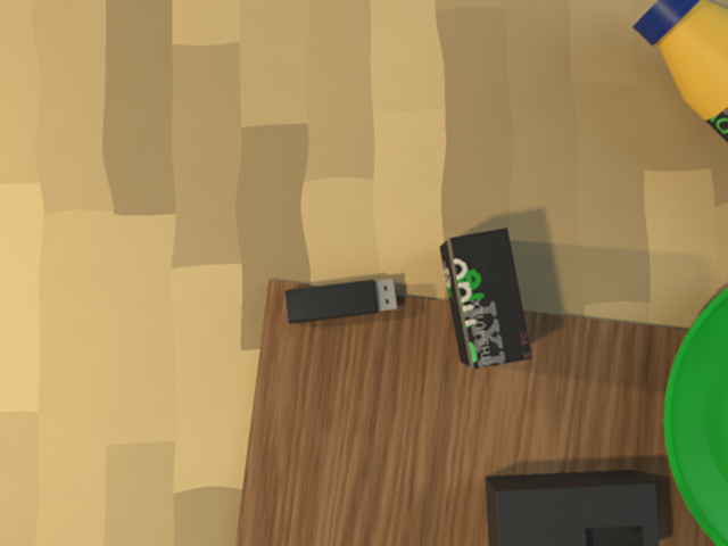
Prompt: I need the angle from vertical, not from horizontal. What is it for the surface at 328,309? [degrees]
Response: 88

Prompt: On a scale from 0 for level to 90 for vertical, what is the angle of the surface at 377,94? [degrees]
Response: 0

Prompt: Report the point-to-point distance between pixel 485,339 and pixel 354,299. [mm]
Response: 65

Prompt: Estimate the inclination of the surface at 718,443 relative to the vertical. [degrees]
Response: 90

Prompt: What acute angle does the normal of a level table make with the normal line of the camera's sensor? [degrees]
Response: 3

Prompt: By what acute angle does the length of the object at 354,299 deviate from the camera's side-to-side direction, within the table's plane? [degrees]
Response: 7

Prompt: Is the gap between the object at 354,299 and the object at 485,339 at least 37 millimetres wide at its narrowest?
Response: Nope

